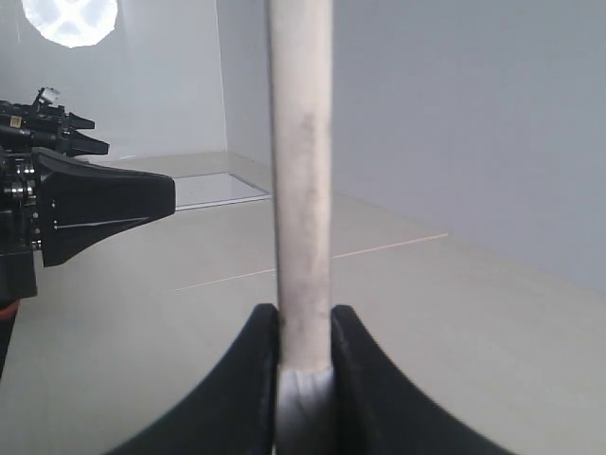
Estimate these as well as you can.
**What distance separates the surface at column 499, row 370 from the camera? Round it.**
18 inches

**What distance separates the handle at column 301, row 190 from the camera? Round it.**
3 inches

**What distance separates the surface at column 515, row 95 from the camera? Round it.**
28 inches

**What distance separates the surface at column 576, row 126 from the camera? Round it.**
25 inches

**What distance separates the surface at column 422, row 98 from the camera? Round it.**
35 inches

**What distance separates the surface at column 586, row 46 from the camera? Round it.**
24 inches

